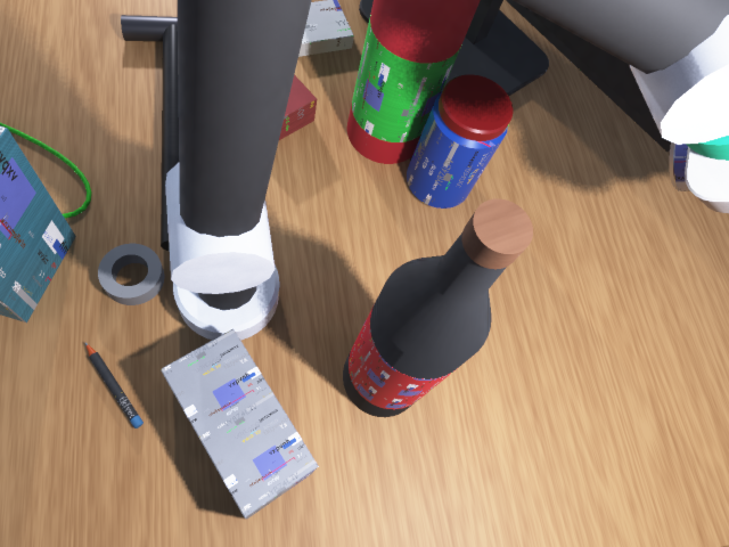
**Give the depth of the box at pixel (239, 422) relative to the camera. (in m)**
0.435 m.

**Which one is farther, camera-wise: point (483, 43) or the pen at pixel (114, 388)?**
Point (483, 43).

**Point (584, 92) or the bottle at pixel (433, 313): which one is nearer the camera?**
The bottle at pixel (433, 313).

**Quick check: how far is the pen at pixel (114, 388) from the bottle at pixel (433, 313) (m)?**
0.310 m.

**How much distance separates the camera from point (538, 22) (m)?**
0.623 m.

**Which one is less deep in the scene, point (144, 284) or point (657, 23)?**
Point (657, 23).

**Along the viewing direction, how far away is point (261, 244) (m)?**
0.398 m.

